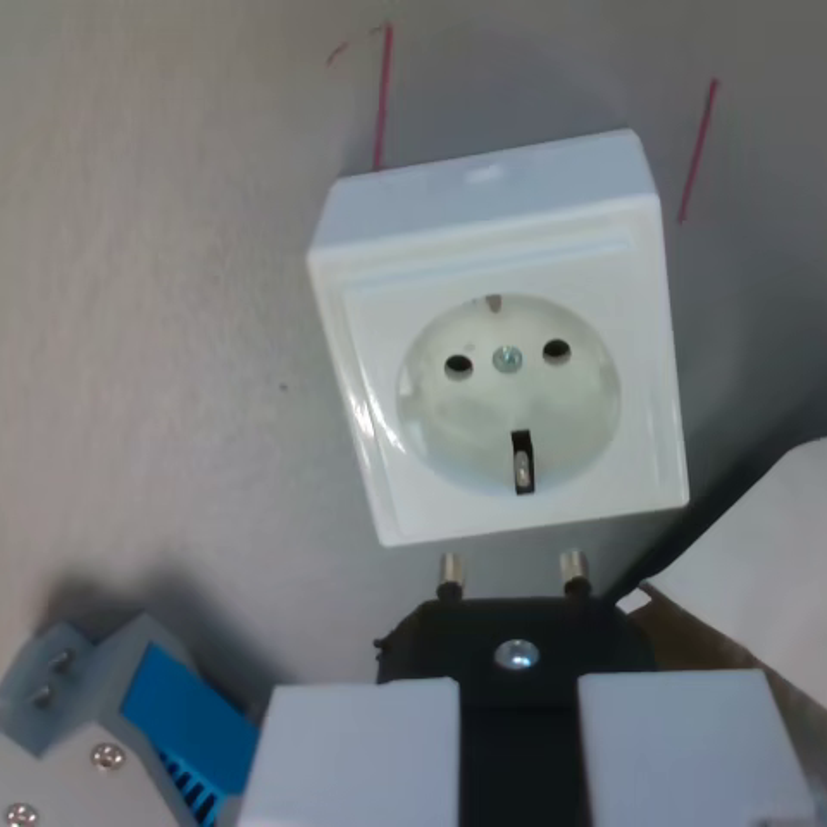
What's the minimum gripper opening that fits around the white socket seen at (491, 288)? Round it. Don't use digits.
=> six centimetres
So how far away from us is the white socket seen at (491, 288) in this picture? Round it. Don't use digits.
=> seventeen centimetres
